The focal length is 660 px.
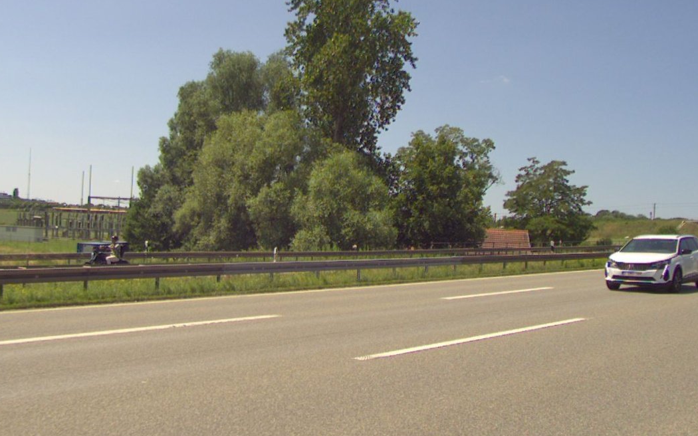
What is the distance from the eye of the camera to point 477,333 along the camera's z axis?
1071cm

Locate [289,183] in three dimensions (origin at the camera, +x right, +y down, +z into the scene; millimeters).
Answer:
(-4949, -2777, 54221)

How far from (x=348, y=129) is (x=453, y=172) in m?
12.3

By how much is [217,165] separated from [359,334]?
47.0 metres

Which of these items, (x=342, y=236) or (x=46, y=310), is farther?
(x=342, y=236)

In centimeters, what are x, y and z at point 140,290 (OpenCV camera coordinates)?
(-504, 169, 1542)

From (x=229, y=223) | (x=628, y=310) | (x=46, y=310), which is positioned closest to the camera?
(x=46, y=310)

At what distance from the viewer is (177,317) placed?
38.0ft

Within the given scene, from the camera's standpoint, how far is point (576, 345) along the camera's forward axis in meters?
9.67

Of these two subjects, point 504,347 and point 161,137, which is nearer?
point 504,347

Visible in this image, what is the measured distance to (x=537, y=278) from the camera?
25.3 m

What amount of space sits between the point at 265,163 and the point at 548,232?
41250 millimetres

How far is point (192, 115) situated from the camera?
6242 cm

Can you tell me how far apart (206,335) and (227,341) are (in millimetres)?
829

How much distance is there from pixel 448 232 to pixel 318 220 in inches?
805

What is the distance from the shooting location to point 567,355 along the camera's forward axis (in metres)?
8.94

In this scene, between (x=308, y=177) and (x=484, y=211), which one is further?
(x=484, y=211)

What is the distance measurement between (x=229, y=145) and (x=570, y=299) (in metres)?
43.4

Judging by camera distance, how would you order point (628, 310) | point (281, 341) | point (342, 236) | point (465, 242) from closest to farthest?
point (281, 341) → point (628, 310) → point (342, 236) → point (465, 242)

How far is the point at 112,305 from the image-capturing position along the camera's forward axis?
529 inches

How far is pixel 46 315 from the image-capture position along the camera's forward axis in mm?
11517

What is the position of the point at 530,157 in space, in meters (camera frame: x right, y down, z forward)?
(21.01, -6.86, 83.06)

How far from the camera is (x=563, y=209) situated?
81.0 metres
